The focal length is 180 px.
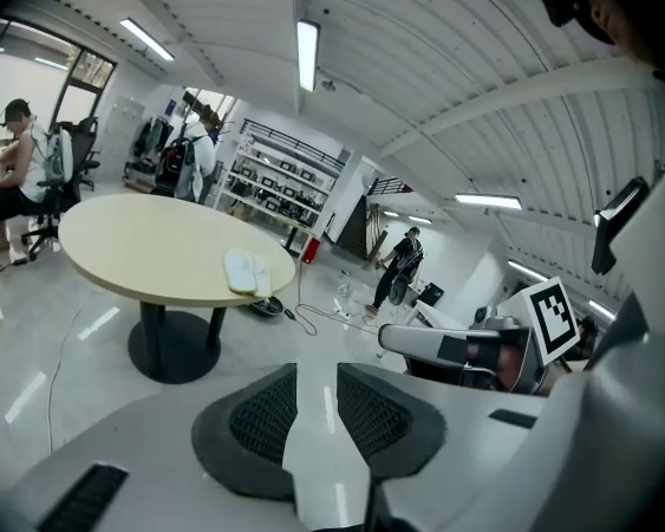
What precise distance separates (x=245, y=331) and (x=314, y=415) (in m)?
0.792

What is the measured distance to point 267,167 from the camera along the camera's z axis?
3106 millimetres

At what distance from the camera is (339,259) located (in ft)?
17.379

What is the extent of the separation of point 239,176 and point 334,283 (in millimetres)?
2758

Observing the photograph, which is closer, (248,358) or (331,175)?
(248,358)

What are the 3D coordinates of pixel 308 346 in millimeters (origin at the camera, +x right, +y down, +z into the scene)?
(-202, 715, 1466)

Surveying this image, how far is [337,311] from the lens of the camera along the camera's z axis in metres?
2.374

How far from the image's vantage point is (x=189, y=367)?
2.410 feet

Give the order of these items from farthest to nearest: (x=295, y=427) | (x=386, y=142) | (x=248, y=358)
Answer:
(x=386, y=142) > (x=248, y=358) > (x=295, y=427)

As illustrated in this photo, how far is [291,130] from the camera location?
7.482 m

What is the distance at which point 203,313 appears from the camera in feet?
3.739

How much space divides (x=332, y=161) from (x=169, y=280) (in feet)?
32.232

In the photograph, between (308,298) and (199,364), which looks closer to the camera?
(199,364)

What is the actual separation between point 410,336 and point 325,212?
3.840 m

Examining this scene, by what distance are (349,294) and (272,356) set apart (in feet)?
7.125

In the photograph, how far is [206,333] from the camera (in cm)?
99.5

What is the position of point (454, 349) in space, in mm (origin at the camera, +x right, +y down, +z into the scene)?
(99, 65, 121)

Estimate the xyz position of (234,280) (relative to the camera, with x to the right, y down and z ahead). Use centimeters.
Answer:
(-26.7, 3.8, 44.3)

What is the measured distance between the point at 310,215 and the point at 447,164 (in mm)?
2842

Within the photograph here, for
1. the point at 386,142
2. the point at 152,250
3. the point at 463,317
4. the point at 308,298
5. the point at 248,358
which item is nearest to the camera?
the point at 152,250

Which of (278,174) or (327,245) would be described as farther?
(327,245)

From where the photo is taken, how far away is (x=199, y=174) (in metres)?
1.311

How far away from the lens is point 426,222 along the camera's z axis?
594.1 centimetres
